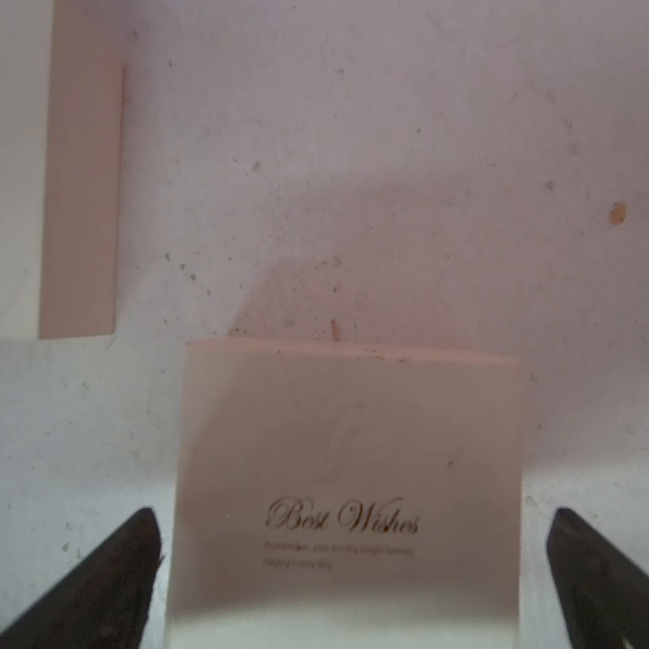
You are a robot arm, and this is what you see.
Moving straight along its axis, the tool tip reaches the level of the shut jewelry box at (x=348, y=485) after thirteen millimetres.
